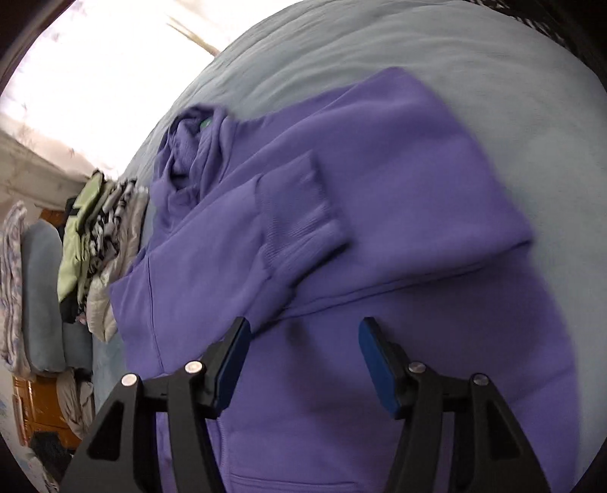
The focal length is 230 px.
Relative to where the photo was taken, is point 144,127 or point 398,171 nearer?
point 398,171

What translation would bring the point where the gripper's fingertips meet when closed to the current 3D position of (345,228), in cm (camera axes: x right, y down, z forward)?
(2.4, -5.6, 1.1)

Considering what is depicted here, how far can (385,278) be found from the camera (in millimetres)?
118

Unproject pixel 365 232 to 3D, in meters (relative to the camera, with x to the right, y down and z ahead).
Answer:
(0.035, -0.016, 0.133)

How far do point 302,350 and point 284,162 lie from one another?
0.492 feet

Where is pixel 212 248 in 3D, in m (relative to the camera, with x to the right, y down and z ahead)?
(-0.082, -0.011, 0.195)

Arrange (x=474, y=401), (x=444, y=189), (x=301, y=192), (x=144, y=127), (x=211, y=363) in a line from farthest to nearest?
(x=144, y=127), (x=301, y=192), (x=444, y=189), (x=211, y=363), (x=474, y=401)

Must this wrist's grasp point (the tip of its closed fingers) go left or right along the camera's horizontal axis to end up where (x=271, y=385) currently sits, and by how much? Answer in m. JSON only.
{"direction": "left", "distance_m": 0.024}

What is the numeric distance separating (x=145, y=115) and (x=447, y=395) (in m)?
1.37

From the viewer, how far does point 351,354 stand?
117 millimetres

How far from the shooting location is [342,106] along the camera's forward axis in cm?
16.9

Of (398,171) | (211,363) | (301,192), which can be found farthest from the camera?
(301,192)

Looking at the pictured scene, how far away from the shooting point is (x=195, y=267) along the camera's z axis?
0.673ft

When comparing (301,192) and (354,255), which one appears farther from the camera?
(301,192)

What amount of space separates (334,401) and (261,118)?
28.5 centimetres

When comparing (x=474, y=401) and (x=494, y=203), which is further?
(x=494, y=203)

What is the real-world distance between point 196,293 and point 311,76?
287 millimetres

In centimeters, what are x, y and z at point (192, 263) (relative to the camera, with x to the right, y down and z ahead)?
(-11.1, 0.3, 21.0)

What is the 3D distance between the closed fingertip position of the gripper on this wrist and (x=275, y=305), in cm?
2.9

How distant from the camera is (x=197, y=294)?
0.639ft

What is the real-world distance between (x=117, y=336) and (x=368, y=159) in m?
0.54

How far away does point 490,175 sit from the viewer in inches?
3.61

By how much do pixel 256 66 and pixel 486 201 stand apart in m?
0.47

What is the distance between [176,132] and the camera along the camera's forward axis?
322 millimetres

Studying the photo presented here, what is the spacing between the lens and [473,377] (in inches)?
2.39

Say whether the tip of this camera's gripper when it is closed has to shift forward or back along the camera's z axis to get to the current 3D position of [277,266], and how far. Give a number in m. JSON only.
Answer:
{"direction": "forward", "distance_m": 0.022}

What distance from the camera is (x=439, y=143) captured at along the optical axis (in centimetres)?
11.5
